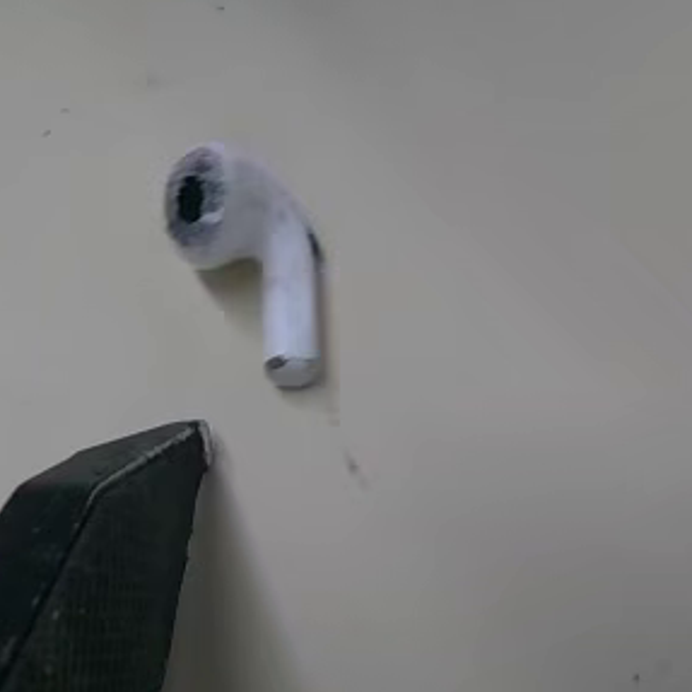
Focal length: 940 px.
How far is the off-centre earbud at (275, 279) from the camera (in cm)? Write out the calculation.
Real size ~ 2.7 cm
Edge pixels: (186, 156), (324, 347)
Apparent size = sqrt((324 - 186)**2 + (347 - 156)**2) = 236 px
Depth = focal length * real size / apparent size = 940 * 2.7 / 236 = 10.8 cm
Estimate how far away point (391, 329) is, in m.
0.113
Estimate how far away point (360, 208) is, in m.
0.121
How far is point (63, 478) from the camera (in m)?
0.077
